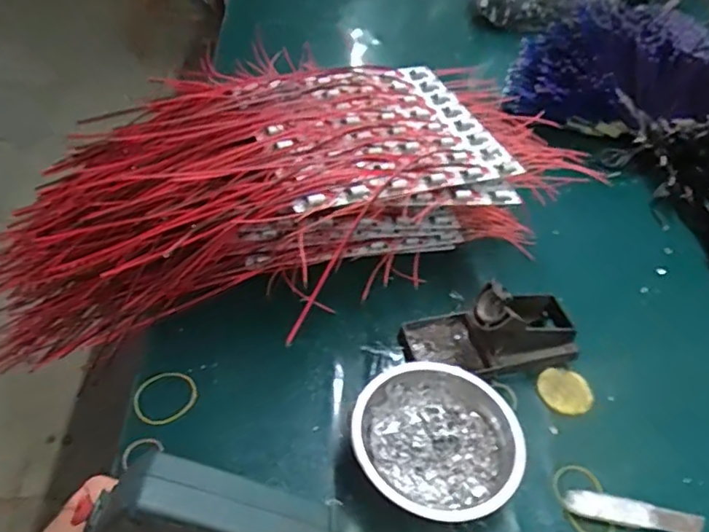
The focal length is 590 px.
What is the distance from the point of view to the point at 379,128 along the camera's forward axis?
0.576 m

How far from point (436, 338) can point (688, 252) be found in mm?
340

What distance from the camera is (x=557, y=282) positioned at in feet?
2.062

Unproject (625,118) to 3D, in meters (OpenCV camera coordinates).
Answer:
(0.369, -0.202, 0.819)

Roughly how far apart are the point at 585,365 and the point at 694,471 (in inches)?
4.63

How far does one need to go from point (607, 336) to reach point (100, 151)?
52.6cm

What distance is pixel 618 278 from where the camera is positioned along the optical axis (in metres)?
0.647

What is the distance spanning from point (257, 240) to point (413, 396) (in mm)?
210

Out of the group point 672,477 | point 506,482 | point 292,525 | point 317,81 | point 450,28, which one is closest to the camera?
point 292,525

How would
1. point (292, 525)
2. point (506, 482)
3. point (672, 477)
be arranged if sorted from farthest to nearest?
point (672, 477)
point (506, 482)
point (292, 525)

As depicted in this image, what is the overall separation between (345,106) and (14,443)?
1.177 metres

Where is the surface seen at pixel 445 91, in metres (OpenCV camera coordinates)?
(0.102, -0.196, 0.666)

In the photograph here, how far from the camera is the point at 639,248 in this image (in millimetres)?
686

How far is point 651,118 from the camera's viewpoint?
31.96 inches

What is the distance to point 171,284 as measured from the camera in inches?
22.64

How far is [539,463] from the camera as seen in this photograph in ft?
1.580

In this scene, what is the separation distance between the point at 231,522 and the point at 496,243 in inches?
19.70

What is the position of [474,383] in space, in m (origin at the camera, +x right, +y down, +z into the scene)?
(0.097, 0.096, 0.482)

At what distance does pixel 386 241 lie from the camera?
616 mm

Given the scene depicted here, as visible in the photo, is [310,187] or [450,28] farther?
[450,28]

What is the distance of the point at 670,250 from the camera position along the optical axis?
0.688 meters

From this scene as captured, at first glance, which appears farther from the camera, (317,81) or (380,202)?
(317,81)

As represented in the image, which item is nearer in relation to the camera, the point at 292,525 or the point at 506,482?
the point at 292,525
